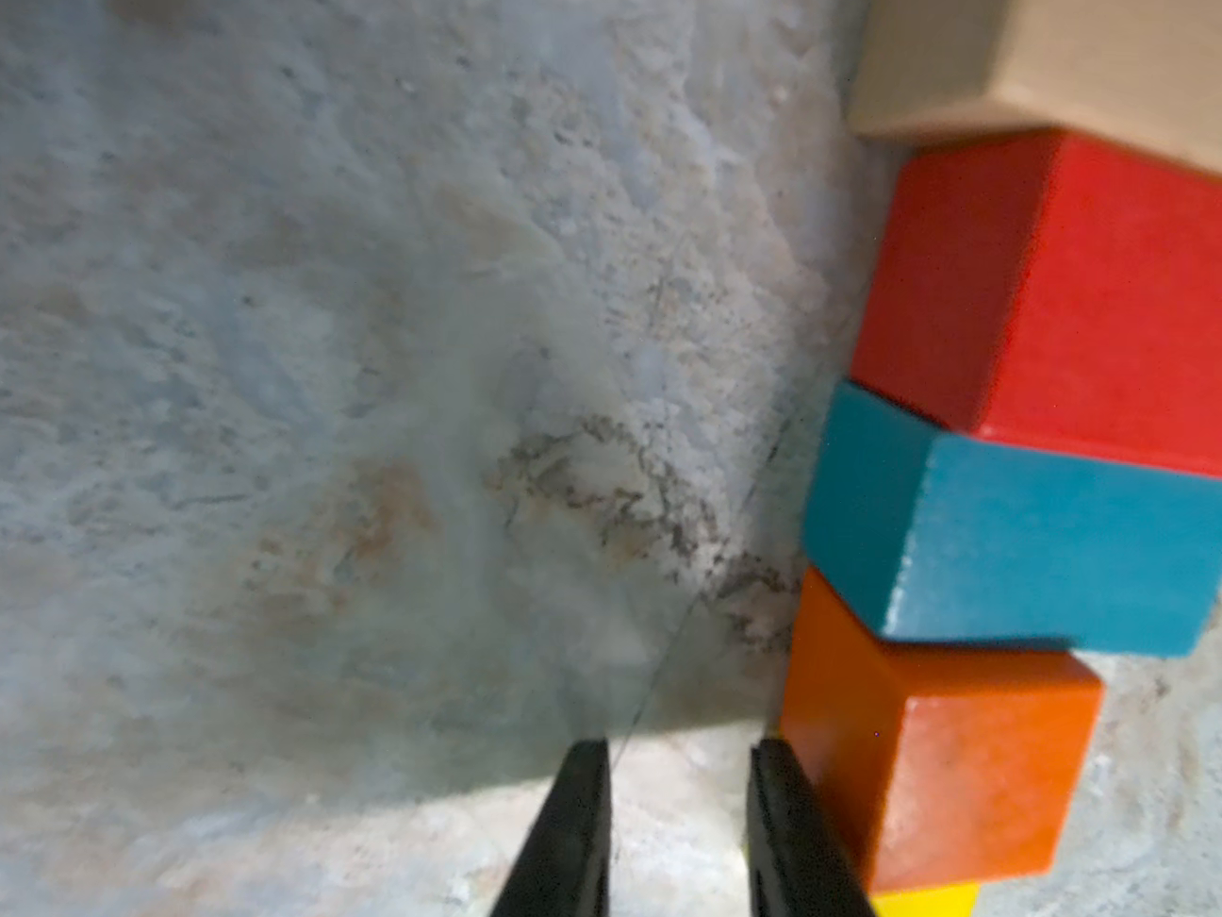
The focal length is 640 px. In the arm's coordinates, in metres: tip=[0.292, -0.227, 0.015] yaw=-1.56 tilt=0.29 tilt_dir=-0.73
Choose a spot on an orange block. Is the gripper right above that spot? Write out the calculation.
Orange block: pixel (947, 765)
Spot straight below the gripper: (665, 733)
Error right in the image ≈ 0.029 m
Error up in the image ≈ 0.015 m (as if seen from straight overhead; perspective puts the point's pixel below the landing spot)
Image right, in the arm's axes = (cos(yaw), sin(yaw)) = (cos(-1.56), sin(-1.56)) = (0.011, -1.000)
Image up, in the arm's axes = (-sin(yaw), cos(yaw)) = (1.000, 0.011)
Move = error right * image right + error up * image up = 0.029 * (0.011, -1.000) + 0.015 * (1.000, 0.011) = (0.015, -0.029) m
Goal = tip + move = (0.292, -0.227) + (0.015, -0.029) = (0.307, -0.256) m
Distance to move = sqrt(0.015^2 + (-0.029)^2) = 0.033 m
Lined up (within 0.02 m)? 0.033 >= 0.02, so no
